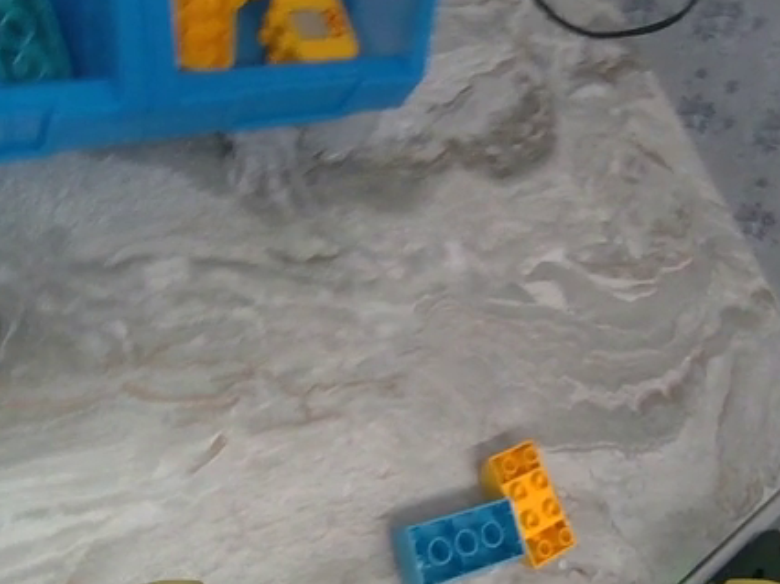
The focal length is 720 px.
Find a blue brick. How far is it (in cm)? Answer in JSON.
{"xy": [447, 550], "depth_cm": 35.8}
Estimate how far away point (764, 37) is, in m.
0.608
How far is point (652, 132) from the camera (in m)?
0.583
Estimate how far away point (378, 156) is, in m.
0.439
